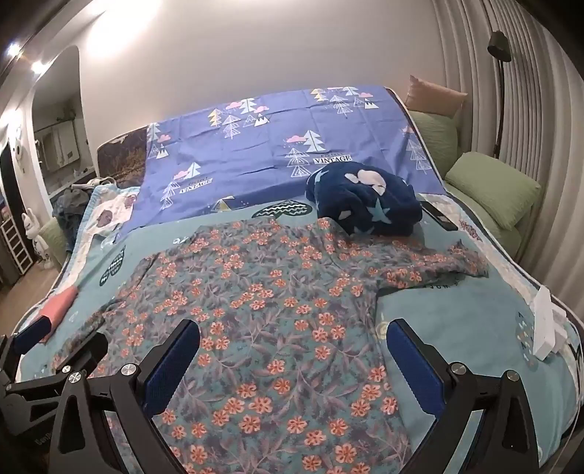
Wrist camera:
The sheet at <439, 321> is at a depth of 0.237 meters.
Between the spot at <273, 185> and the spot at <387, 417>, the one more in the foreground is the spot at <387, 417>.
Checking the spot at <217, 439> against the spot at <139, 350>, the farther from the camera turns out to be the spot at <139, 350>.
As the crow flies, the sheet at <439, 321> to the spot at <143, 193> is 1.254 meters.
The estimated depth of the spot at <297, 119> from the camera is 1.023 meters.
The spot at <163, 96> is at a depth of 1.055 meters.
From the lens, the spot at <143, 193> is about 0.973 meters away.
